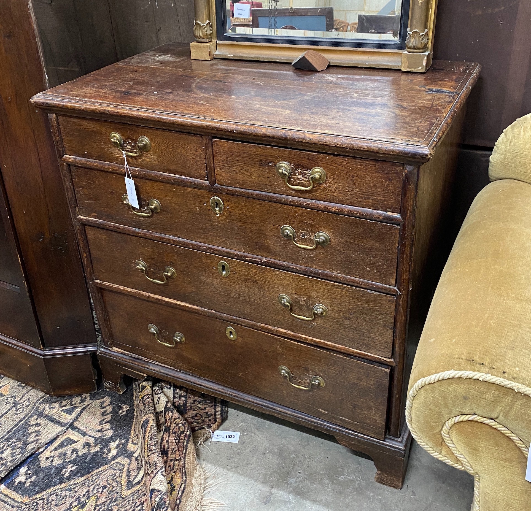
What's the actual width across the dark wooden cabinet near (x=265, y=229)?
1.11 meters
Depth estimate for the white price tag near (x=130, y=186), please.
2.24 meters
Check the length of the long drawer near (x=247, y=225).
0.82 meters
Next: overall length of the bottom drawer near (x=253, y=363).
0.81 meters
